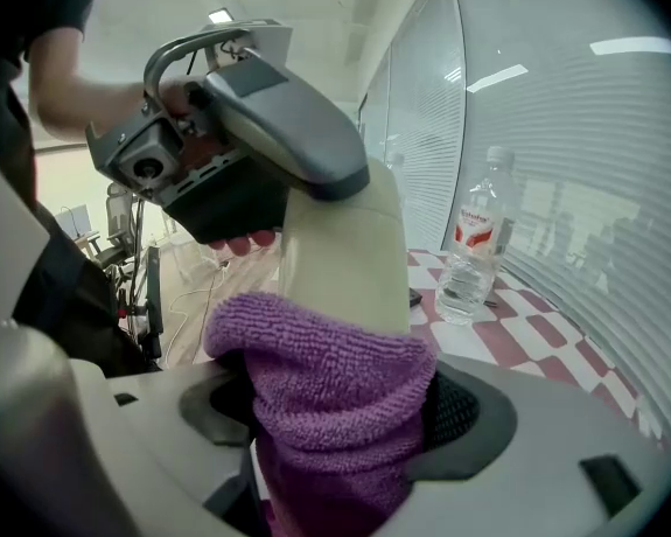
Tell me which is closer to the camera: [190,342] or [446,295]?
[446,295]

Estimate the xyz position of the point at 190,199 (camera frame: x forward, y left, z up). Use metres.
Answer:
(0.113, 0.116, 0.055)

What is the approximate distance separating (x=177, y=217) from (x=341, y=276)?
0.481ft

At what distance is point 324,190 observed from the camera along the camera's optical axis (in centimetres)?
6.3

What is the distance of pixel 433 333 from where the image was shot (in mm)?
203

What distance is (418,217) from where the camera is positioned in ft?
3.06

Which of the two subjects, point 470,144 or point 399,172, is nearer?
point 399,172

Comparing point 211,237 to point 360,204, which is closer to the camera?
point 360,204

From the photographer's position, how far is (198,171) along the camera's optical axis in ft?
0.38

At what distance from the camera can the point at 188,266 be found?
6.015 ft

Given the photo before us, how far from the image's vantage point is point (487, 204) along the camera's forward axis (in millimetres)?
148

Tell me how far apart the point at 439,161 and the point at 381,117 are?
1327 millimetres

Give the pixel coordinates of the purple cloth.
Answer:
(326, 370)

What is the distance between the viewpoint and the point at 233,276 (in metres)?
1.82

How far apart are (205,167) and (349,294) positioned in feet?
0.51

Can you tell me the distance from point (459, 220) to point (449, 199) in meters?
0.61

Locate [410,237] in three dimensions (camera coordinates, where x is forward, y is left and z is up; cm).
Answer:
(103.7, -46.4, 19.2)

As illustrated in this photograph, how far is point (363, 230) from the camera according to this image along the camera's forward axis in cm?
5.7
